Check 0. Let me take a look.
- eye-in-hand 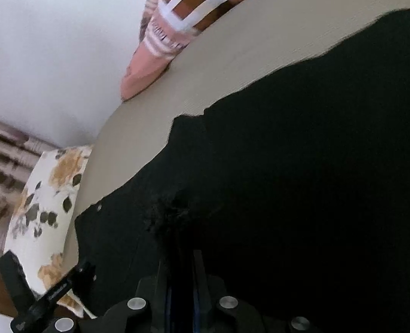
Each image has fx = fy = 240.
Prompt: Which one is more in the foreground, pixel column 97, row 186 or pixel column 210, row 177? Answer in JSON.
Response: {"estimate": "pixel column 210, row 177"}

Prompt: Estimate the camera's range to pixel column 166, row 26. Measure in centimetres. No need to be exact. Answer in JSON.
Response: {"estimate_cm": 39}

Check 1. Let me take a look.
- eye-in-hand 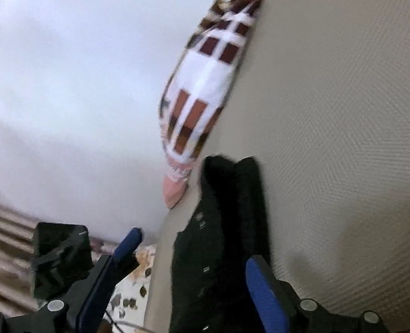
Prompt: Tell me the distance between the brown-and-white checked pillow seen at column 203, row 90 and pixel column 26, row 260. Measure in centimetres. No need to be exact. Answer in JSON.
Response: {"estimate_cm": 142}

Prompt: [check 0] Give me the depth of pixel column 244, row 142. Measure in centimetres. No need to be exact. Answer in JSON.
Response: {"estimate_cm": 18}

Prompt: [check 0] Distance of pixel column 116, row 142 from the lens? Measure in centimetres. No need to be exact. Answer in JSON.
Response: {"estimate_cm": 56}

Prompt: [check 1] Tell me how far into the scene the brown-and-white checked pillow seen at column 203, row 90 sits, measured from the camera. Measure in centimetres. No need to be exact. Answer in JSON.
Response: {"estimate_cm": 55}

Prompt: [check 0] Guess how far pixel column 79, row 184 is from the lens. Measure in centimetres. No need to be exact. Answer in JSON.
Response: {"estimate_cm": 72}

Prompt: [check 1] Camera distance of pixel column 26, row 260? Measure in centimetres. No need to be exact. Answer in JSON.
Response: {"estimate_cm": 106}

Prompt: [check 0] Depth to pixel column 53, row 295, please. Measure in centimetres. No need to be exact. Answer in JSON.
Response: {"estimate_cm": 22}

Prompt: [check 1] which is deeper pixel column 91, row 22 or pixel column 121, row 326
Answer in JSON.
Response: {"estimate": "pixel column 121, row 326"}

